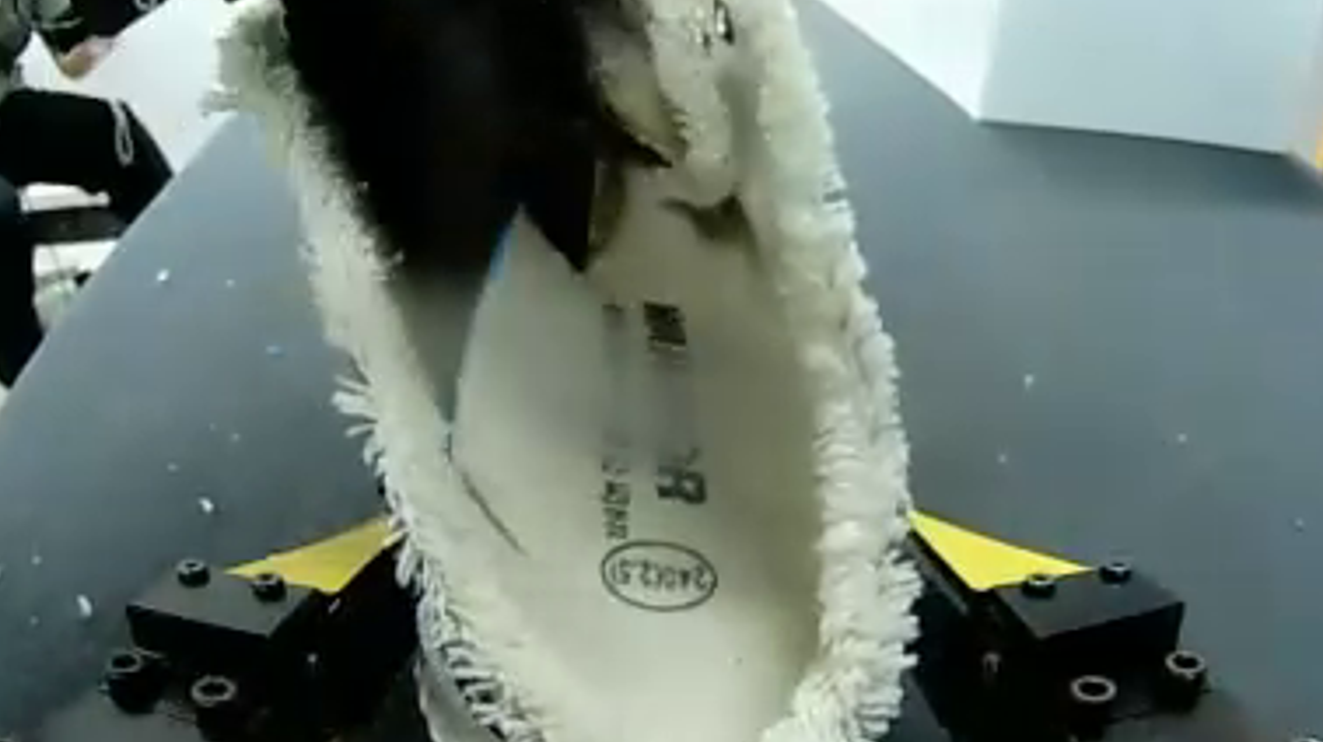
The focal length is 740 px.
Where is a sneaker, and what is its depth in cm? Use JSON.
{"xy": [715, 673], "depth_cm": 8.8}
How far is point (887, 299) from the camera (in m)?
0.213
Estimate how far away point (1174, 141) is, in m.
0.368
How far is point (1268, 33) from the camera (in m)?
0.334
